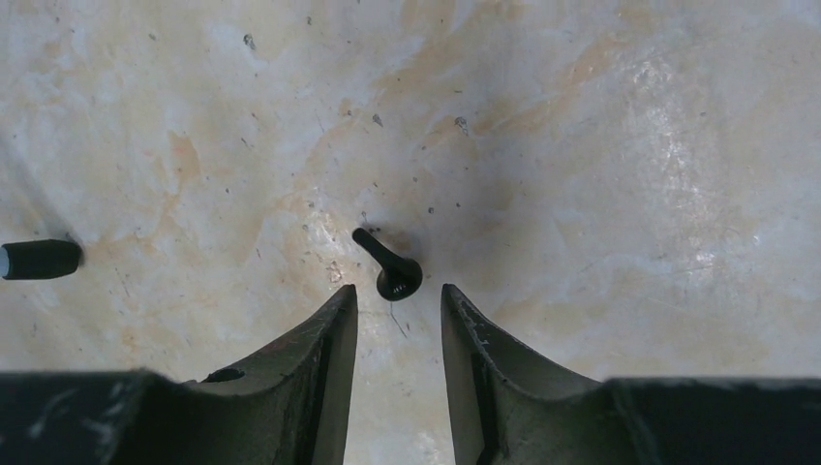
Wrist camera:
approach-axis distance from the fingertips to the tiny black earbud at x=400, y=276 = 10 mm
